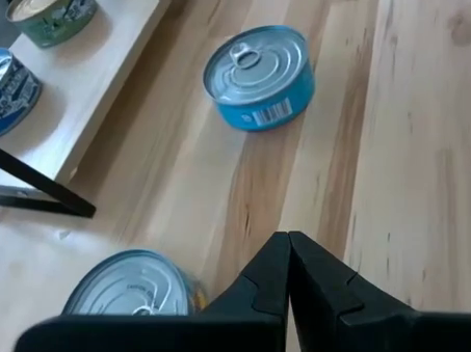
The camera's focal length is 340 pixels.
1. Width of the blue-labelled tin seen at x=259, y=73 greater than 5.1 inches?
nope
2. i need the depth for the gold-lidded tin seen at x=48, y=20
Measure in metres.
Depth: 0.335 metres.
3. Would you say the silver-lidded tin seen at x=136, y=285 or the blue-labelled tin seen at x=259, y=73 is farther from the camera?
It's the blue-labelled tin.
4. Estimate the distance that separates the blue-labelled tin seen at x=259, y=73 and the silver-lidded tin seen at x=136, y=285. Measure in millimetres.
Close to 169 millimetres.
